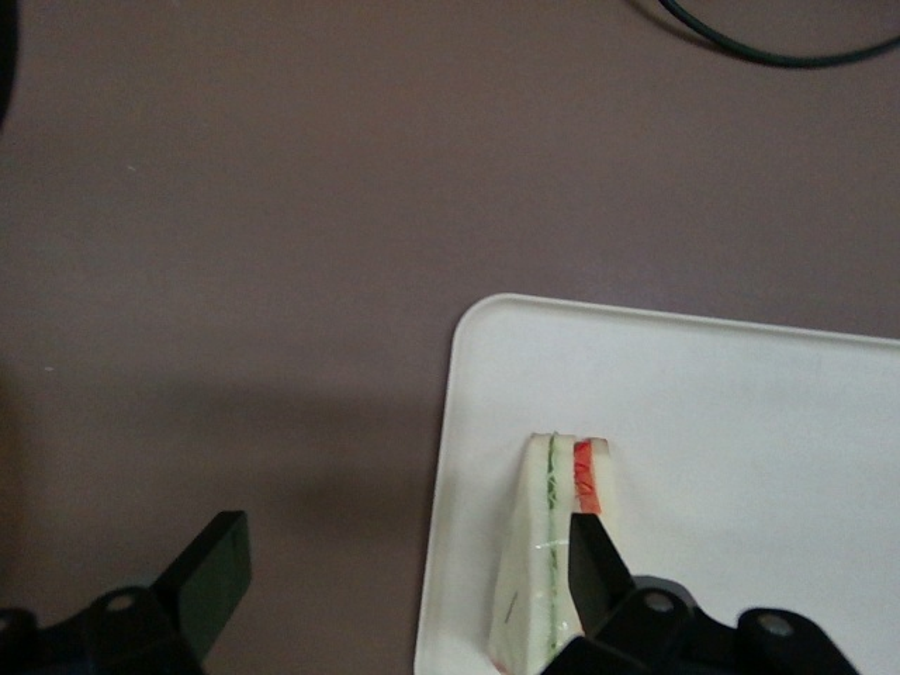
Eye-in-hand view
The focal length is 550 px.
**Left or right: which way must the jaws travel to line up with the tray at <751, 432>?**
right

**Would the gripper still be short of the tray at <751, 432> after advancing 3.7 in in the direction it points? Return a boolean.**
true

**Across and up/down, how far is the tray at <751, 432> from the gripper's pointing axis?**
right 7.9 in, down 1.3 in

